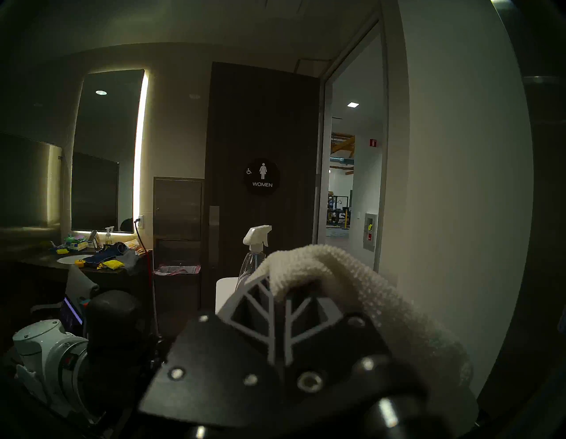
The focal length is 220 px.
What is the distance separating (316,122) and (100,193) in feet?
6.653

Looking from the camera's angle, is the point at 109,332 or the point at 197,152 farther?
the point at 197,152

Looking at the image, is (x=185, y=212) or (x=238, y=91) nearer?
(x=238, y=91)

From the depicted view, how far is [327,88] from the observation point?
178.7cm

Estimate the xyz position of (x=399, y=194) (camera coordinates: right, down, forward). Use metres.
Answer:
(0.505, -0.098, 0.869)

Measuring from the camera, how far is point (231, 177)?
5.462ft

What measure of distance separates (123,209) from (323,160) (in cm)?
183.1

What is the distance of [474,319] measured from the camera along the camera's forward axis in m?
0.290

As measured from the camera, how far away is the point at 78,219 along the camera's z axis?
1709 mm

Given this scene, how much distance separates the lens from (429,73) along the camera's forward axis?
0.395 metres

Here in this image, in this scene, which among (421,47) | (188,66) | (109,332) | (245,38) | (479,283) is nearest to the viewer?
(109,332)

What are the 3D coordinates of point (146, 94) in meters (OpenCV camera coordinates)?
(-1.103, -1.023, 1.597)

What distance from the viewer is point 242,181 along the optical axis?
5.517ft

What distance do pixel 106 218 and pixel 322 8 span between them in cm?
233.4

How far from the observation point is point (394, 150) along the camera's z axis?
903mm

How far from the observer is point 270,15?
120.5cm

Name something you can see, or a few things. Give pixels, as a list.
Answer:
- open doorway [349, 190]

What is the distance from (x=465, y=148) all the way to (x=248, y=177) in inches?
58.59
